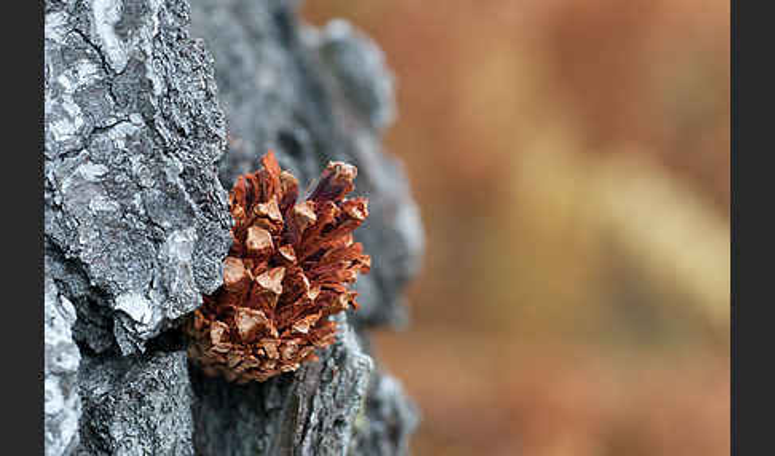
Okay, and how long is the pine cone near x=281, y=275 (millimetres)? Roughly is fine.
48 millimetres

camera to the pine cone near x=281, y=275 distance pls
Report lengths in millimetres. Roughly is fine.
246 millimetres

